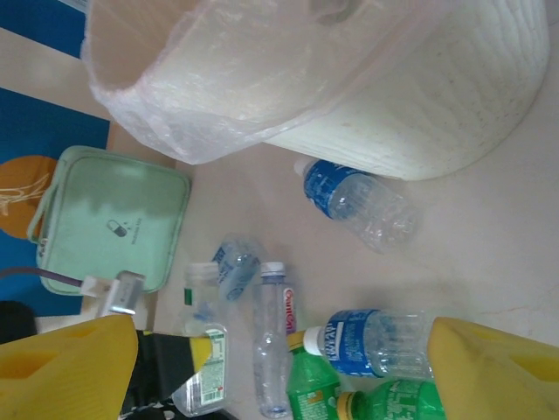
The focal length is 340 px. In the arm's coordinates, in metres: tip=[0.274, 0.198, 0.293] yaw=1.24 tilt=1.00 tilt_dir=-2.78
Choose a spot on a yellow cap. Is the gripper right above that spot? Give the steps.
Yellow cap: pixel (293, 339)
Spot straight below the gripper: (516, 307)
Error right in the image ≈ -0.215 m
Error up in the image ≈ -0.040 m
Image right, in the arm's axes = (cos(yaw), sin(yaw)) = (cos(1.24), sin(1.24)) = (0.325, 0.946)
Image up, in the arm's axes = (-sin(yaw), cos(yaw)) = (-0.946, 0.325)
Move = error right × image right + error up × image up = -0.215 × (0.325, 0.946) + (-0.040) × (-0.946, 0.325) = (-0.032, -0.216) m
Goal = tip + move = (0.274, 0.198) + (-0.032, -0.216) = (0.242, -0.018) m
Length of the move = √((-0.032)² + (-0.216)²) = 0.218 m
Lined up (within 0.02 m)? 0.218 ≥ 0.02, so no
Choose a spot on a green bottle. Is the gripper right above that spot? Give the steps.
Green bottle: pixel (313, 385)
Spot straight below the gripper: (516, 307)
Error right in the image ≈ -0.182 m
Error up in the image ≈ -0.083 m
Image right, in the arm's axes = (cos(yaw), sin(yaw)) = (cos(1.24), sin(1.24)) = (0.325, 0.946)
Image up, in the arm's axes = (-sin(yaw), cos(yaw)) = (-0.946, 0.325)
Move = error right × image right + error up × image up = -0.182 × (0.325, 0.946) + (-0.083) × (-0.946, 0.325) = (0.019, -0.199) m
Goal = tip + move = (0.274, 0.198) + (0.019, -0.199) = (0.293, -0.001) m
Length of the move = √(0.019² + (-0.199)²) = 0.200 m
Lined up (within 0.02 m)? 0.200 ≥ 0.02, so no
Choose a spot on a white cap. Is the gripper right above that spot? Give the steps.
White cap: pixel (311, 334)
Spot straight below the gripper: (516, 307)
Error right in the image ≈ -0.186 m
Error up in the image ≈ -0.032 m
Image right, in the arm's axes = (cos(yaw), sin(yaw)) = (cos(1.24), sin(1.24)) = (0.325, 0.946)
Image up, in the arm's axes = (-sin(yaw), cos(yaw)) = (-0.946, 0.325)
Move = error right × image right + error up × image up = -0.186 × (0.325, 0.946) + (-0.032) × (-0.946, 0.325) = (-0.030, -0.186) m
Goal = tip + move = (0.274, 0.198) + (-0.030, -0.186) = (0.244, 0.012) m
Length of the move = √((-0.030)² + (-0.186)²) = 0.188 m
Lined up (within 0.02 m)? 0.188 ≥ 0.02, so no
